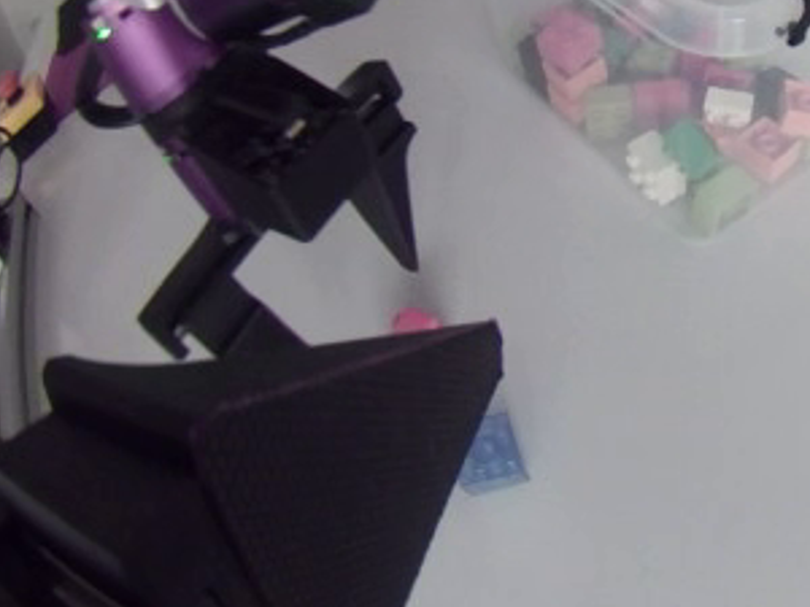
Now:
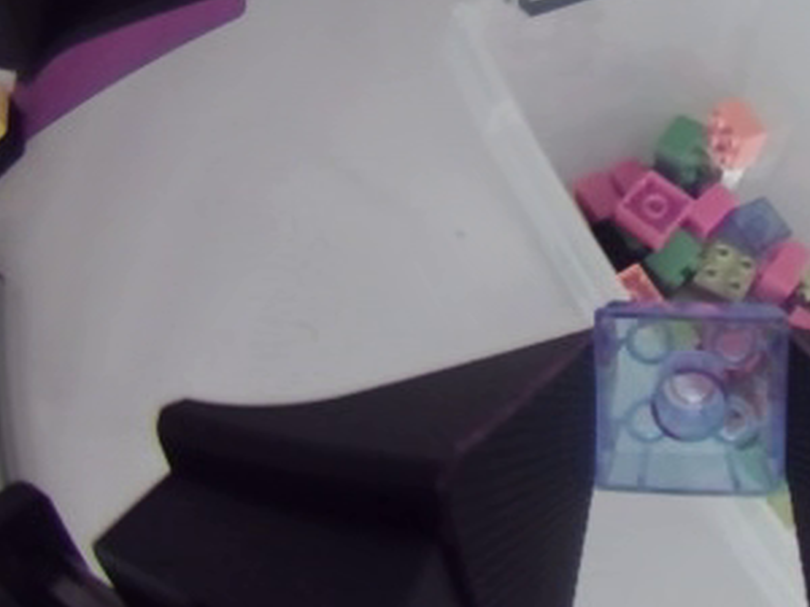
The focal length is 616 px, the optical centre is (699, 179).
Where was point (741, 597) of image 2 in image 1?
[705, 292]
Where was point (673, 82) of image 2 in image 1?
out of view
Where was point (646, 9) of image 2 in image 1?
out of view
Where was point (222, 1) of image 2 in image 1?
out of view
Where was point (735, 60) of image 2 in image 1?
out of view
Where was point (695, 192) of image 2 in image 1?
hidden
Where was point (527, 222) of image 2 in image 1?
[498, 63]
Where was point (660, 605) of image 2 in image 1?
[629, 305]
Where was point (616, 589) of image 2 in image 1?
[588, 295]
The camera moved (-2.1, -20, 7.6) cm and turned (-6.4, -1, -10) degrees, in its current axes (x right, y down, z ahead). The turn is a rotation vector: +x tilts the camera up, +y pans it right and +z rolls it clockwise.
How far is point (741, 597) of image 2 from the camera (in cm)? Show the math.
Match in image 1: (705, 292)
Lens distortion: too large to triangulate
Depth by eye: about 27.5 cm
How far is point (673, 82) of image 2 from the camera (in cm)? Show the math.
Match in image 1: out of view, so can't triangulate
Depth by eye: about 35.6 cm
